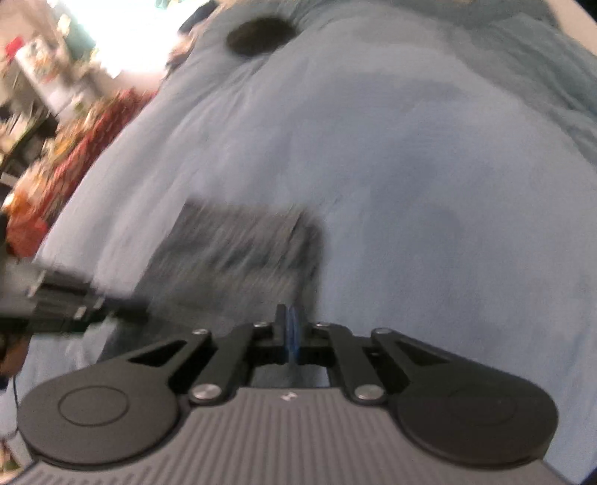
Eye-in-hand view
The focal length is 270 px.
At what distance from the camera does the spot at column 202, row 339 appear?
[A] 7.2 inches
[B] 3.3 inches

[B] 3.3 inches

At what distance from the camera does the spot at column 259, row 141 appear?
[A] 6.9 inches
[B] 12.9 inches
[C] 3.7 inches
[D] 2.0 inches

[B] 12.9 inches

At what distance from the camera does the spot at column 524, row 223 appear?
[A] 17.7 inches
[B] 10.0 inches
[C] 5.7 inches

[C] 5.7 inches

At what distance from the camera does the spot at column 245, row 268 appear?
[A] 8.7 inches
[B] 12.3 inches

[A] 8.7 inches

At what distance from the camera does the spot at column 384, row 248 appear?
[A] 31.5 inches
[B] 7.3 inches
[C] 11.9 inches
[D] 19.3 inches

[B] 7.3 inches

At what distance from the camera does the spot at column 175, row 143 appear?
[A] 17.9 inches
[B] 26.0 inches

[A] 17.9 inches

